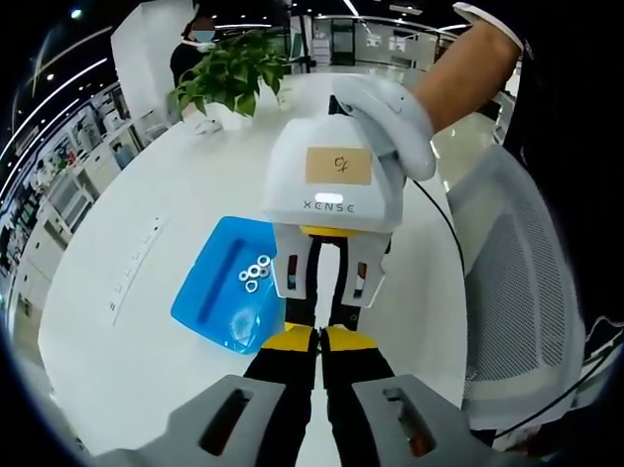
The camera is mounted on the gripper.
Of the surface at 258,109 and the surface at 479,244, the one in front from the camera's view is the surface at 479,244.
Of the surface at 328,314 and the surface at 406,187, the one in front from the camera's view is the surface at 328,314.
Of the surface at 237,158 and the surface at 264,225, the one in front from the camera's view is the surface at 264,225.
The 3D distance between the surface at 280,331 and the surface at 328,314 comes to 6.5 cm.
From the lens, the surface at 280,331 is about 24.1 cm away.
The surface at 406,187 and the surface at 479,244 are 18.6 cm apart.
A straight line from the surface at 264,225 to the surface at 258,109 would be 71.9 cm long.
